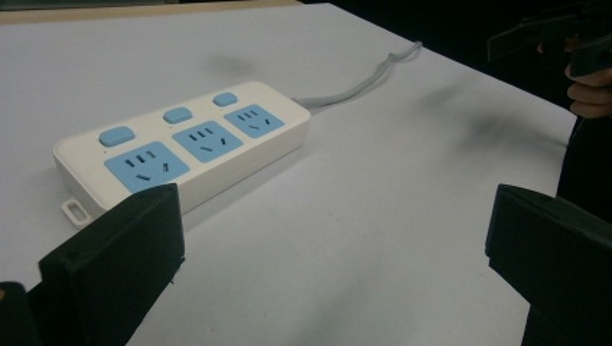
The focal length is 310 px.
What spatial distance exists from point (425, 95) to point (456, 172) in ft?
0.506

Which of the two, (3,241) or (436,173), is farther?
(436,173)

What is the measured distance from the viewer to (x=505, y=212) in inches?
2.82

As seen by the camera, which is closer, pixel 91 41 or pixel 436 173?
pixel 436 173

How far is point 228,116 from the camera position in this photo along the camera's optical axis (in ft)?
0.768

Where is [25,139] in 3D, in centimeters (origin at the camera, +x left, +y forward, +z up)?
(19.4, 21.4, 2.4)

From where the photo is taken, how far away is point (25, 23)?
0.328 meters

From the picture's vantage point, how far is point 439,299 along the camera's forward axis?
0.190 m

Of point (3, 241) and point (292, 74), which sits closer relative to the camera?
point (3, 241)

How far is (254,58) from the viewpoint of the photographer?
1.268 ft

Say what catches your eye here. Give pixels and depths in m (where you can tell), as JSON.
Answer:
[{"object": "power strip", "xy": [188, 144], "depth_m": 0.201}, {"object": "cable", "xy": [364, 85]}]

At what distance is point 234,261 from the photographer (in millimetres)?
179

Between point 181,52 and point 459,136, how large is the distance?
0.329m

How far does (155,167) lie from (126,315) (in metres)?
0.130

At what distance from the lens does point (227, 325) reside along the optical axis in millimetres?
153

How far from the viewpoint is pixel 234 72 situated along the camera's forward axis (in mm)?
347

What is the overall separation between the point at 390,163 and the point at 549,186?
17.4 centimetres

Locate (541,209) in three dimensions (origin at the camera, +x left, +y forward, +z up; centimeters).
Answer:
(-4.9, 6.5, -0.8)
